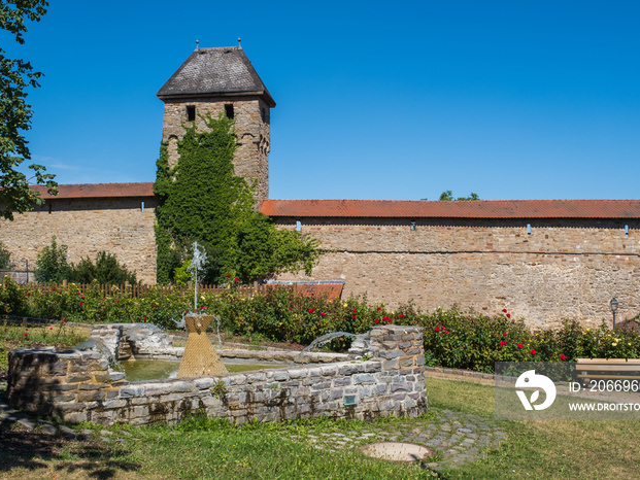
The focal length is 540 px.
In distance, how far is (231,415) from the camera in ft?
22.3

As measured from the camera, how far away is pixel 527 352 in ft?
39.8

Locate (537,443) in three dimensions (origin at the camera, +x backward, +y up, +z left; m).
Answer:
(-6.87, -2.61, -2.79)

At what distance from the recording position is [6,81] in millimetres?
13248

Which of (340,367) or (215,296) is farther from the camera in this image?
(215,296)

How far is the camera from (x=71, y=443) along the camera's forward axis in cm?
533

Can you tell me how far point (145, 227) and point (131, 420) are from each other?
711 inches

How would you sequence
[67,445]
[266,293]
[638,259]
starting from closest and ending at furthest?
[67,445]
[266,293]
[638,259]

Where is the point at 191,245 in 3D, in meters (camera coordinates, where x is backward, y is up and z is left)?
(-22.26, -0.23, 5.27)

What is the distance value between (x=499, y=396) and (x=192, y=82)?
19206mm

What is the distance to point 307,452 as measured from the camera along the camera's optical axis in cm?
583

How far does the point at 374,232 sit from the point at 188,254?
25.2 ft

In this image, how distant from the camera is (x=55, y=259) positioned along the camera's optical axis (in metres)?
23.6

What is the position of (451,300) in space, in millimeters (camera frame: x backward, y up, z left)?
(-21561, -2413, -5285)

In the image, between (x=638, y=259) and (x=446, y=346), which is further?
(x=638, y=259)

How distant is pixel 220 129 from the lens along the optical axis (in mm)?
23208

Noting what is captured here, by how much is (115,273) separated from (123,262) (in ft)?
9.28

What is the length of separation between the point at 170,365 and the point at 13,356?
393 cm

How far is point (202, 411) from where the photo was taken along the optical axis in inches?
262

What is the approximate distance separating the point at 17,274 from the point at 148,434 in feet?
62.8

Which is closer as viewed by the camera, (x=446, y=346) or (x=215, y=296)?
(x=446, y=346)

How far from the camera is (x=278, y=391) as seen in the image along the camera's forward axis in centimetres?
717

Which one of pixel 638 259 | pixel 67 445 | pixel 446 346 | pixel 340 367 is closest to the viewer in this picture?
pixel 67 445
